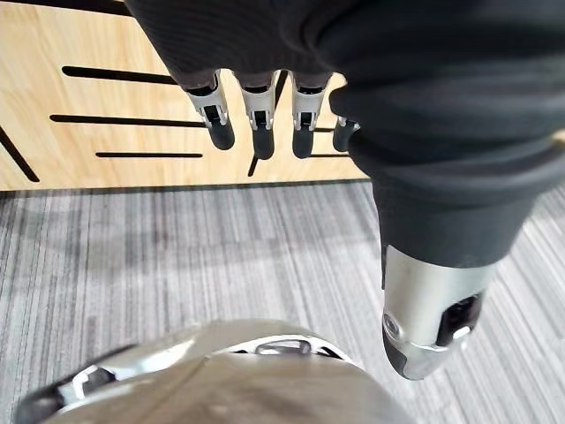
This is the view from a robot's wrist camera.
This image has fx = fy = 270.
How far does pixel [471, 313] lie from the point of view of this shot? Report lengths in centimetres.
Pixel [471, 313] lies at roughly 8.2 centimetres from the camera.

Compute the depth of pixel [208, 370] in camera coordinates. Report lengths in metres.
In camera coordinates, pixel [208, 370] has a depth of 0.224 metres.

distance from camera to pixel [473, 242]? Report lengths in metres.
Pixel [473, 242] is at a depth of 0.067 metres.

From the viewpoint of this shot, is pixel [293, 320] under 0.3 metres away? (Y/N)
N.

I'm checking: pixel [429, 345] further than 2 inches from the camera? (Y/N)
Y.

